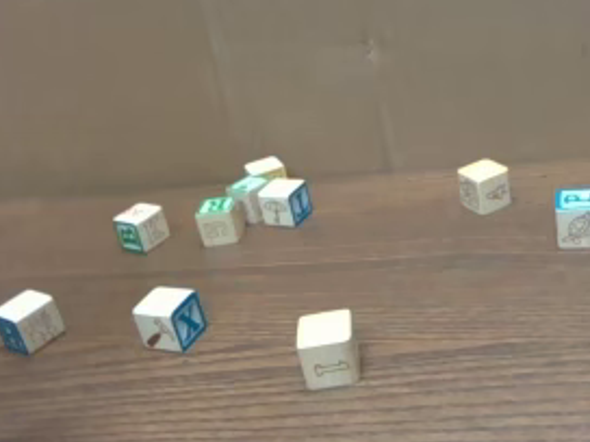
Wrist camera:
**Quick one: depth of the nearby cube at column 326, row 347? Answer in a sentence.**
From where the picture was taken, the nearby cube at column 326, row 347 is about 15.3 in away.

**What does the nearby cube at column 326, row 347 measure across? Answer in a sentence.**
To grasp the nearby cube at column 326, row 347, the gripper must open about 1.3 in.

